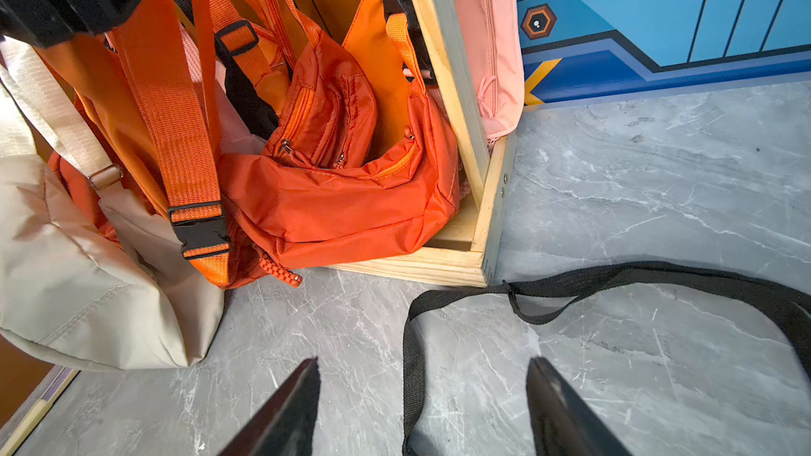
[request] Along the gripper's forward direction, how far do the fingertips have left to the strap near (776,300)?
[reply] Approximately 12.1 cm.
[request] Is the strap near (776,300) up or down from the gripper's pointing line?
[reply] Down.
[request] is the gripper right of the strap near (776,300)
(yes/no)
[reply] no
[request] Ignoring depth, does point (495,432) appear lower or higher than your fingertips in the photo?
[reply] Lower.
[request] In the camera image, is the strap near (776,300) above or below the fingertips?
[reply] Above.
